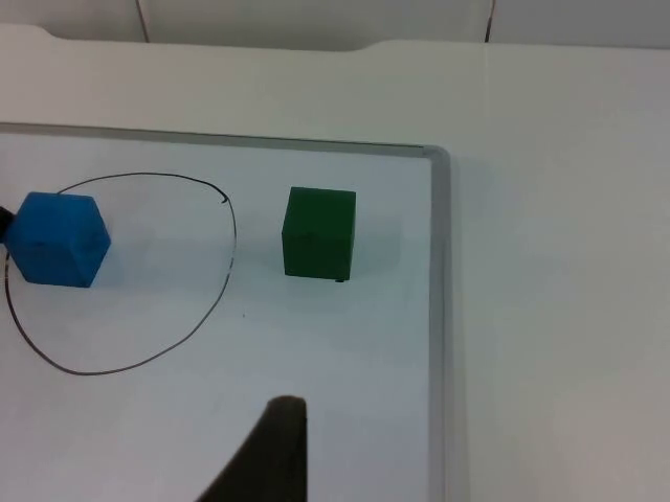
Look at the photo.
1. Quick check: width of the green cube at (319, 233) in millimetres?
Maybe 51 mm.
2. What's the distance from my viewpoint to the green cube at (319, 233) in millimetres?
Roughly 449 mm.
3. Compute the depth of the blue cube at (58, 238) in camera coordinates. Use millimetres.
Somewhere near 445 mm.
